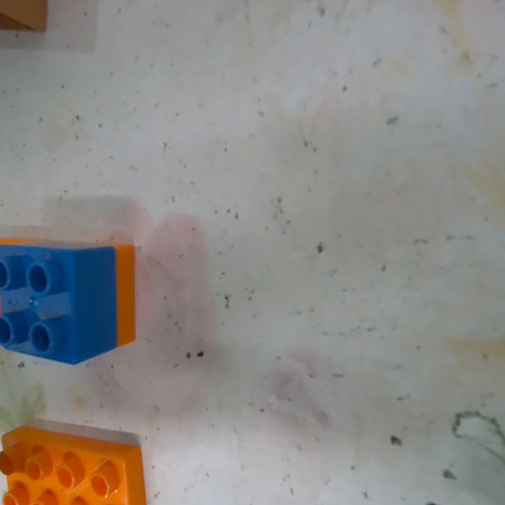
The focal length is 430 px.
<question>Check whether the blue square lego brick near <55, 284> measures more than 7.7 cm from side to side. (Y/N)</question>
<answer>N</answer>
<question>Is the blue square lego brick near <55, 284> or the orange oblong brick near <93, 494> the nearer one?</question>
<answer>The blue square lego brick, it seems.</answer>
